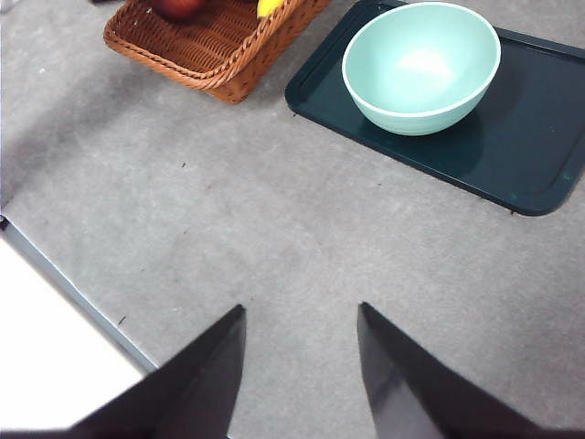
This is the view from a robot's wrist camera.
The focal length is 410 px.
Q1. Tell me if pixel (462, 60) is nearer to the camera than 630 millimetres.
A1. Yep

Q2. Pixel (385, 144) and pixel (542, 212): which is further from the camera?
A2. Pixel (385, 144)

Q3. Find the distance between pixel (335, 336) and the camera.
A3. 306 millimetres

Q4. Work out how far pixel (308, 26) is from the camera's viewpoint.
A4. 461 millimetres

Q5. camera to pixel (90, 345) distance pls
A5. 352 millimetres

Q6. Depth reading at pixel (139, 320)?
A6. 352 millimetres

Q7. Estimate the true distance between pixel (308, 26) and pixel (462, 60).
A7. 183 millimetres

